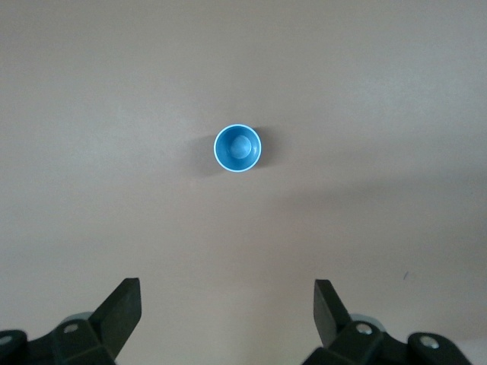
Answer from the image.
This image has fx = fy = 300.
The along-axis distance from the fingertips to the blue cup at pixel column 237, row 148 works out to 41.7 cm.
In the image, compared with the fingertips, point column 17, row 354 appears lower.
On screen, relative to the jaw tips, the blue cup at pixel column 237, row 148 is higher.
